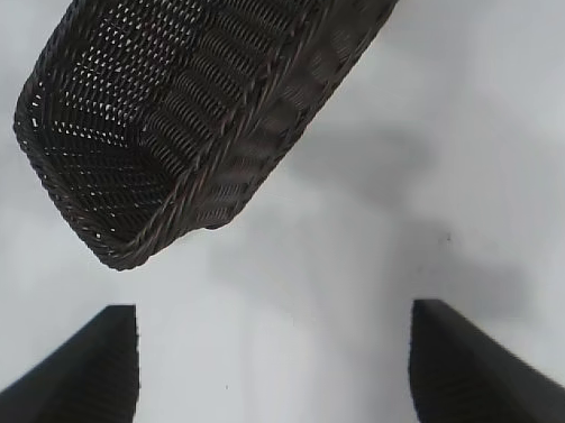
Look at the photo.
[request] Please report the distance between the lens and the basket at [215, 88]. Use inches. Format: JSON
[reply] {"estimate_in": 16.8}
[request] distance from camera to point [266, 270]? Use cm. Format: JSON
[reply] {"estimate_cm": 38.0}
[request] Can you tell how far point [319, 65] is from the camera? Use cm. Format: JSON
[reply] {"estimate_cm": 32.2}
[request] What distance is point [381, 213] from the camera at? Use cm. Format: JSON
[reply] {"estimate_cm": 34.6}
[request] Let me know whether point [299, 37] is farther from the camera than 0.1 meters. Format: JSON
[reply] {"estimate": true}
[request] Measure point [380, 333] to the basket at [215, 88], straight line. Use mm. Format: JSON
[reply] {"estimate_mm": 216}
